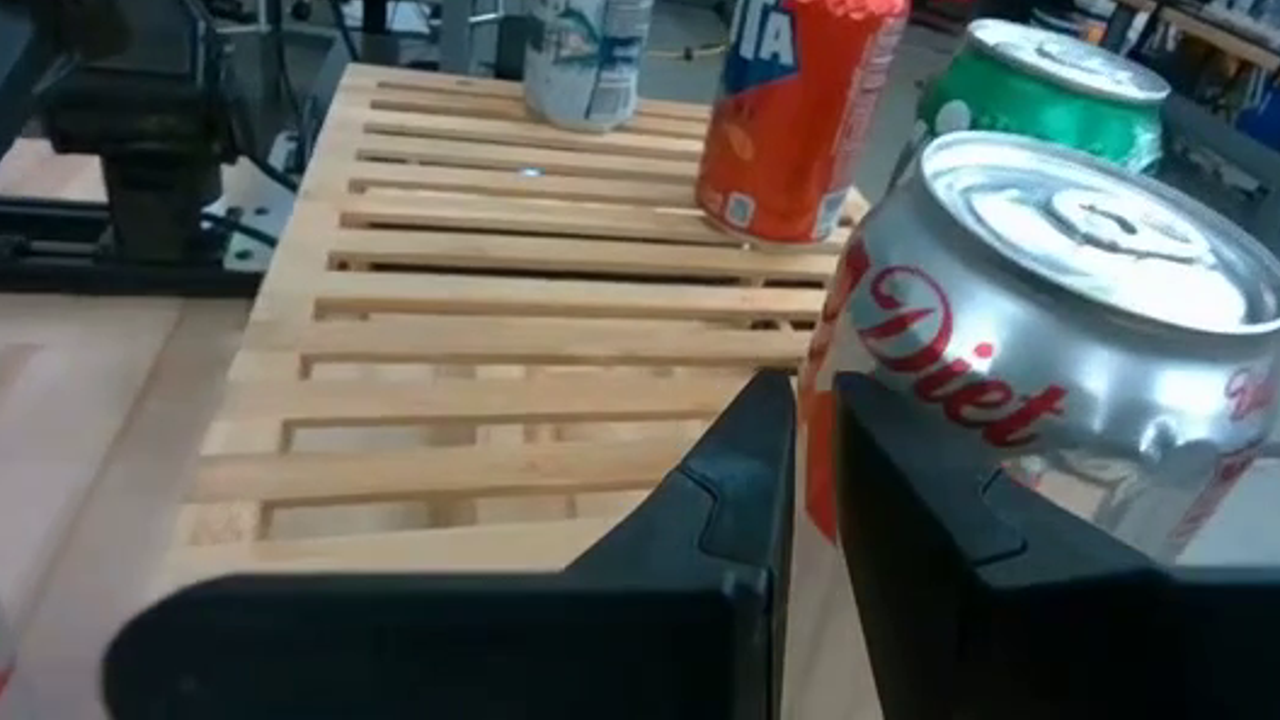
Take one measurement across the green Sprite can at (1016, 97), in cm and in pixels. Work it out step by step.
True size ≈ 6.0 cm
Opposite edges: (921, 101), (1166, 91)
Size in pixels = √((1166 - 921)² + (101 - 91)²) = 245 px
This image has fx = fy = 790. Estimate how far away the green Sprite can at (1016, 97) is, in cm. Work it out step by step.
Distance from the camera = focal length × true size / size in pixels = 790 × 6.0 / 245 = 19.3 cm
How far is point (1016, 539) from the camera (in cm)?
6.3
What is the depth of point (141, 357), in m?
0.42
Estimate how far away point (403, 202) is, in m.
0.30
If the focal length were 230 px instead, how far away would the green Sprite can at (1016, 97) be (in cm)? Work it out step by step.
Distance from the camera = focal length × true size / size in pixels = 230 × 6.0 / 245 = 5.6 cm
